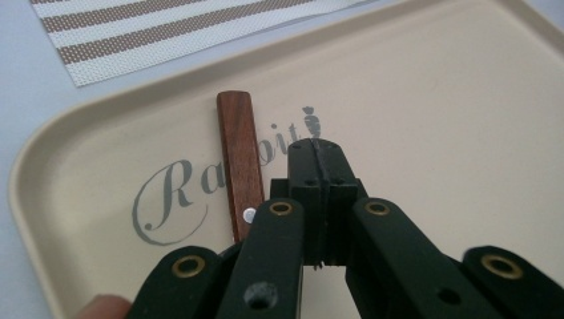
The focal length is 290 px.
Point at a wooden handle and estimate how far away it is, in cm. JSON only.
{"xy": [245, 192], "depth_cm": 12.2}
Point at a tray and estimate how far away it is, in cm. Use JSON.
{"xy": [426, 80], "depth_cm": 19.4}
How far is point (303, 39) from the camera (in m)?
0.17
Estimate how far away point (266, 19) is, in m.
0.19
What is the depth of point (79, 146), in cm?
11.9
